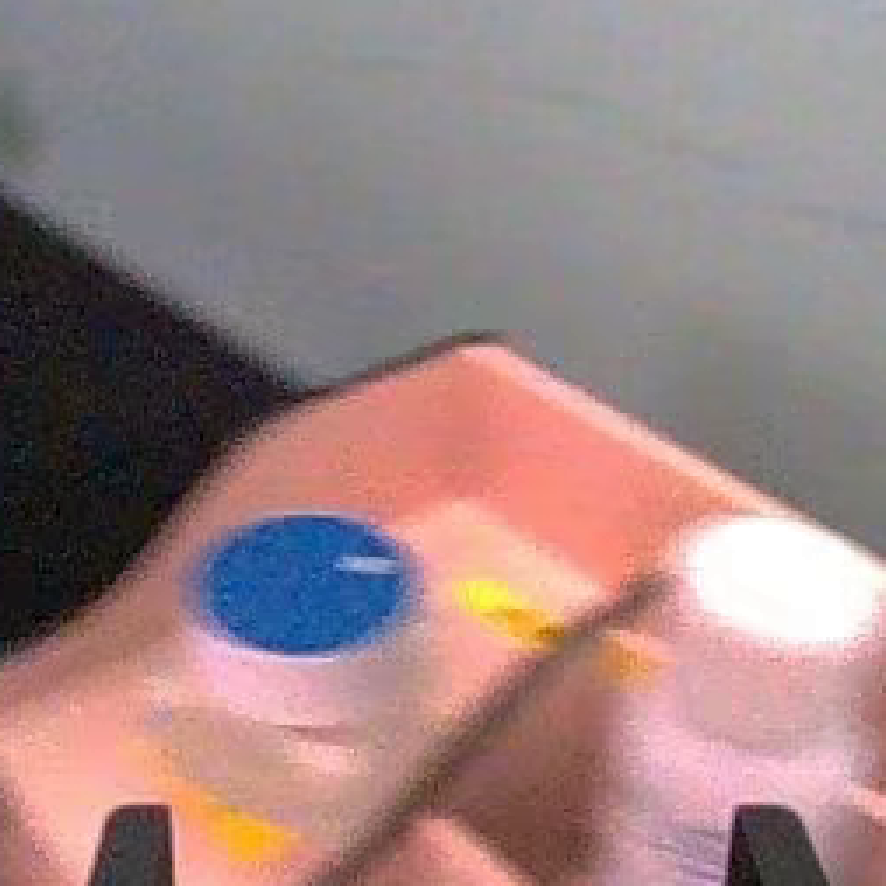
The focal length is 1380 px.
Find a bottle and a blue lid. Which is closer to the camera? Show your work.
Bottle: at (758, 712), depth ≈ 22.9 cm
Blue lid: at (306, 586), depth ≈ 30.9 cm
Compare the depths: 22.9 < 30.9
Closer: bottle
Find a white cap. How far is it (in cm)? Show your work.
Pixel: (782, 632)
Endpoints: (776, 745), (783, 521)
Span in the image = √((783 − 776)² + (745 − 521)²) = 224 px
Actual span ≈ 3.9 cm
Depth = focal length × actual span ÷ span in the image = 1380 × 3.9 ÷ 224 = 24.0 cm
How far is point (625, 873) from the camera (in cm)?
26.3
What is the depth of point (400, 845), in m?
0.295
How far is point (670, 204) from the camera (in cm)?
46.1
